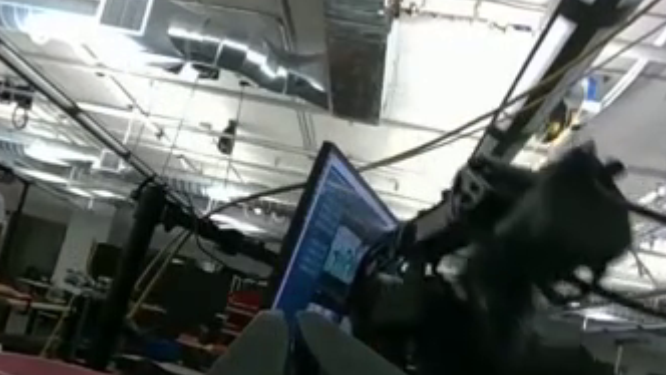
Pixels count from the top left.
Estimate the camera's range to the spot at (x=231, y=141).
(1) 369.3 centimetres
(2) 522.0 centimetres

(2)

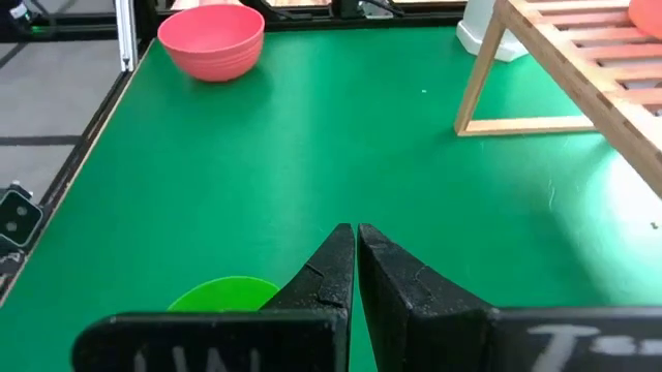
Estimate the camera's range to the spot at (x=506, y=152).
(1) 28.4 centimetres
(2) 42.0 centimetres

(2)

